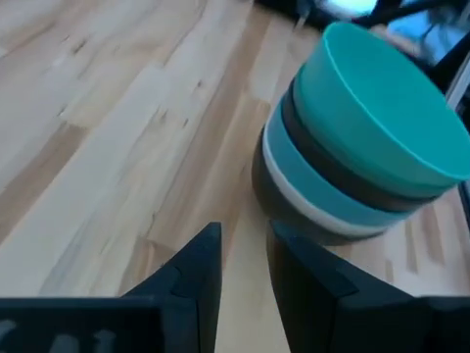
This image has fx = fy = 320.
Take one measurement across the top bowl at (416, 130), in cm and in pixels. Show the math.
Real size ≈ 13.2 cm
Edges: (313, 53), (453, 184)
Size in the image = √((453 − 313)² + (184 − 53)²) = 192 px
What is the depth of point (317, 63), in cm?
22.7
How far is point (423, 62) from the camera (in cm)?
67.3
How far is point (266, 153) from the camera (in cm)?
27.8
